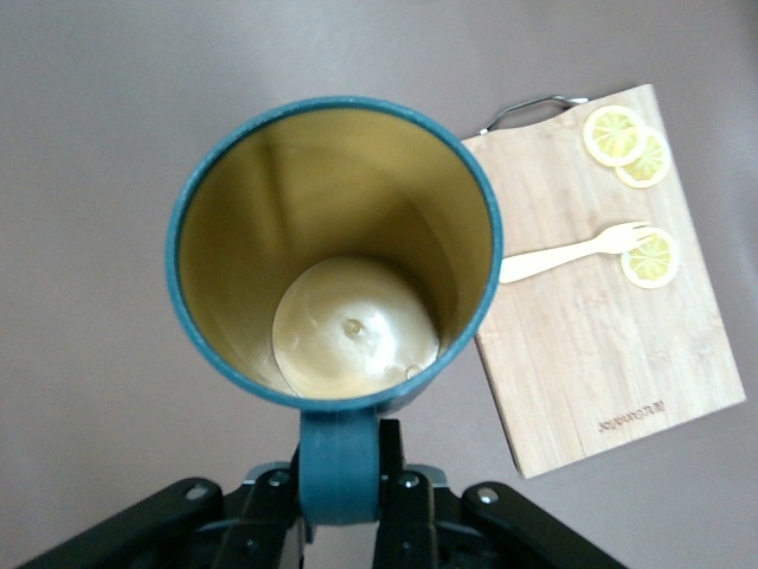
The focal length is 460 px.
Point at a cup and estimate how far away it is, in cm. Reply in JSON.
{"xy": [335, 242], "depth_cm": 18.4}
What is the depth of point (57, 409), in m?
0.425
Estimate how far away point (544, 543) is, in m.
0.094
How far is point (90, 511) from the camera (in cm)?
42.8
